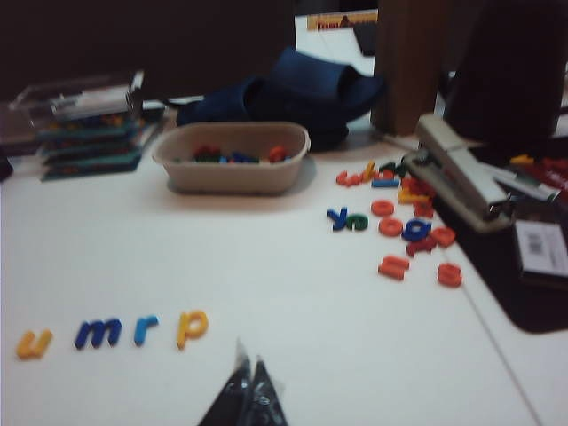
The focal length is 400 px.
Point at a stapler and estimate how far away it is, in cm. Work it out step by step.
Position in the image: (445, 163)
Edges: (440, 196), (476, 160)
Size in the image = √((476 - 440)² + (196 - 160)²) = 51 px
Actual size ≈ 5.2 cm
Distance from the camera = focal length · actual size / size in the image = 400 · 5.2 / 51 = 40.8 cm
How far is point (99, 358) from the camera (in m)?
0.32
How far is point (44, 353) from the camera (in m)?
0.32
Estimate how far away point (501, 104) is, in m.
0.52
